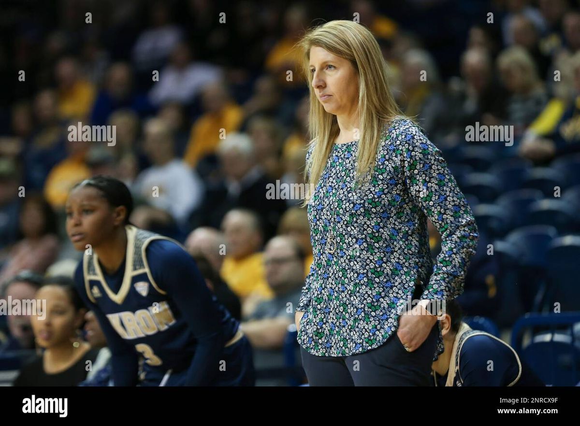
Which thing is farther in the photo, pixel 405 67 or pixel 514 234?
pixel 405 67

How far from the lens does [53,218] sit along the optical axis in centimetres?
1056

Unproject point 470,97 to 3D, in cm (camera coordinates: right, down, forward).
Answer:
(133, -85, 1295)

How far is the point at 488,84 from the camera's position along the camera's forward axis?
12.6 m

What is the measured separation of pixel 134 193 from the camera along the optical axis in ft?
39.8

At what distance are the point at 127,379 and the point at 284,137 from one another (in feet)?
24.5

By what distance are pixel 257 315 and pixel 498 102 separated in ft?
14.4

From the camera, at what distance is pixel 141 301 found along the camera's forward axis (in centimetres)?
542

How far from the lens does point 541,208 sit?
9.91 meters

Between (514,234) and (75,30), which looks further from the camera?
(75,30)

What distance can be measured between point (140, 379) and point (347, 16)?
1047cm

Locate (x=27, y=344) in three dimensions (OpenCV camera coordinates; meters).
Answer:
(-1.21, 0.60, 8.05)

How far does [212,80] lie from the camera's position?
15961 millimetres

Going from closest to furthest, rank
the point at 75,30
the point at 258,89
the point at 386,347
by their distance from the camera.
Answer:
the point at 386,347 → the point at 258,89 → the point at 75,30

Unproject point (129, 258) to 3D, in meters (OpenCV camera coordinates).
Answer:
(-0.50, 0.14, 5.46)

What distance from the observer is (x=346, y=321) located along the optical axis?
4.05m

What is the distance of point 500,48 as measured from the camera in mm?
13656

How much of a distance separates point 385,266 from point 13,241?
875 centimetres

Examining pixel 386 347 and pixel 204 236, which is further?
pixel 204 236

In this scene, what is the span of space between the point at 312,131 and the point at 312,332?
0.69m

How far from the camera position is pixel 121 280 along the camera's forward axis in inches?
215

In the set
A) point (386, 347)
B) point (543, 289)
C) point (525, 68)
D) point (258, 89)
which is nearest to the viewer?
point (386, 347)

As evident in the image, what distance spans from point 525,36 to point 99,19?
21.2 feet
